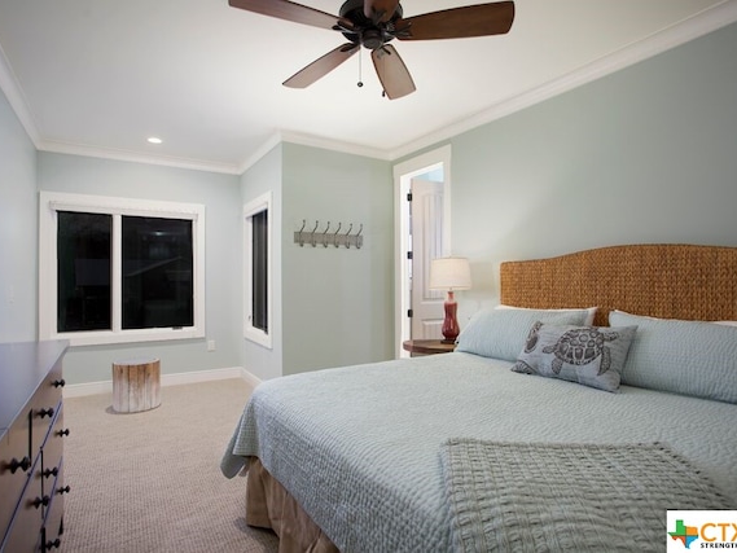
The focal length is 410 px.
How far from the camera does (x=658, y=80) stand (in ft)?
7.44

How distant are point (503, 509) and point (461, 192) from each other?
3005 millimetres

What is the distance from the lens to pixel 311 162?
12.9 ft

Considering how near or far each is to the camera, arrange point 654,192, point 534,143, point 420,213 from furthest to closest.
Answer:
point 420,213
point 534,143
point 654,192

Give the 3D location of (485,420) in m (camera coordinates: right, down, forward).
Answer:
(0.40, 0.50, 1.40)

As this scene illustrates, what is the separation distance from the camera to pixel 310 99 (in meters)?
3.08

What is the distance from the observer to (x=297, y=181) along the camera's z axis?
3.86m

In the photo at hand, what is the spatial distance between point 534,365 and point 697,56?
184 centimetres

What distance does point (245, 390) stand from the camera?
14.3 feet

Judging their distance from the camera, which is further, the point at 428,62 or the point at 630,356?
the point at 428,62

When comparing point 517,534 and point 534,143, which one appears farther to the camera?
point 534,143

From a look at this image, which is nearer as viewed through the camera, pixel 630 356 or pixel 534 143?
pixel 630 356

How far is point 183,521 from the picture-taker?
6.65ft

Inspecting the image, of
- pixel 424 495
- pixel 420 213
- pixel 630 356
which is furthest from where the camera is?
pixel 420 213

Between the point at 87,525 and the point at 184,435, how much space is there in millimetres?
1130

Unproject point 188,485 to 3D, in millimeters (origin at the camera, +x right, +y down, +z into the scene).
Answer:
(-1038, 1204, 2386)

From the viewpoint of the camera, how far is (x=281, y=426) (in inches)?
64.1

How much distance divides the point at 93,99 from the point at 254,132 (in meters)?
1.23

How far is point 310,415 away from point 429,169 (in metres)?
3.04

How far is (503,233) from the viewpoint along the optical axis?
125 inches

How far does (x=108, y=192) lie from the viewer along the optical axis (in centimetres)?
430

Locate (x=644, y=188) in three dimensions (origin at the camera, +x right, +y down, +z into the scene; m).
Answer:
(1.59, -0.51, 2.33)

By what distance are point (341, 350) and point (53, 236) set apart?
10.0ft
